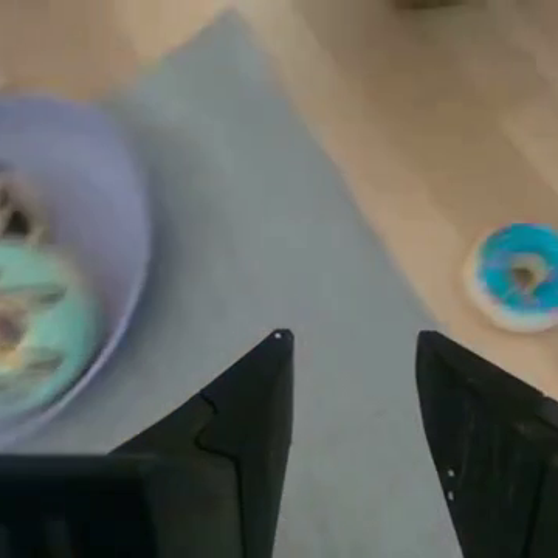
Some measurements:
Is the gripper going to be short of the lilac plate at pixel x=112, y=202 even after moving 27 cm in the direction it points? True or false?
False.
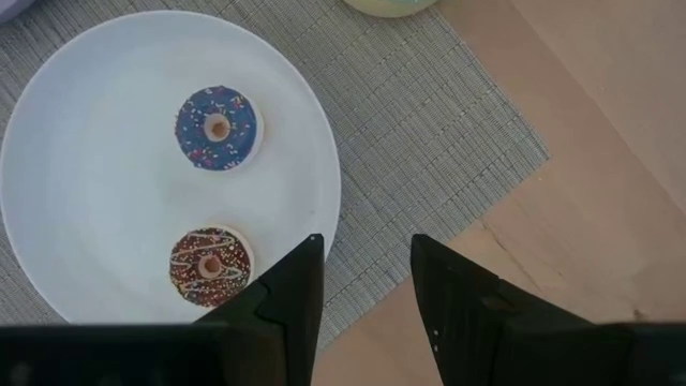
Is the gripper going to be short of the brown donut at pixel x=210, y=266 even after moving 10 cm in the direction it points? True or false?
False.
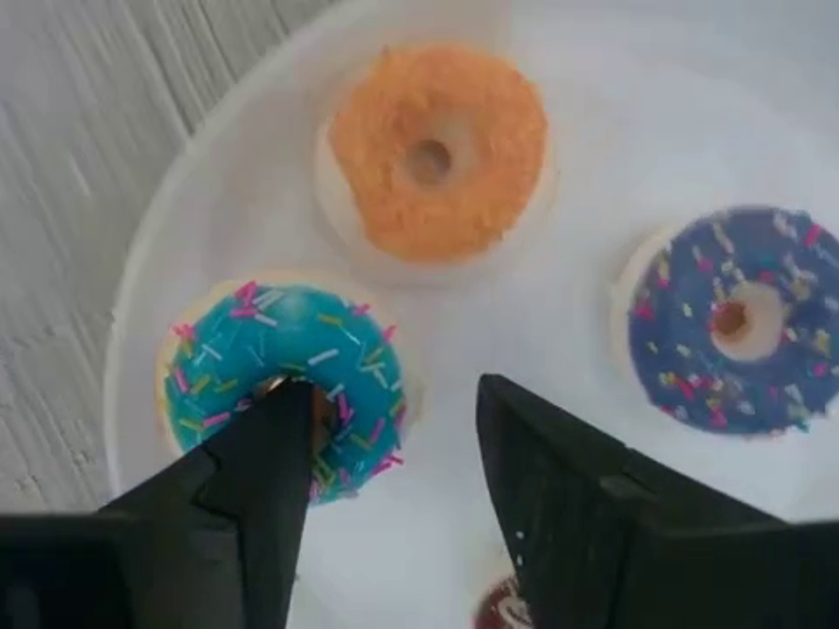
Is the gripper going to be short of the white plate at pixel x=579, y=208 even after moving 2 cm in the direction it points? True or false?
True.
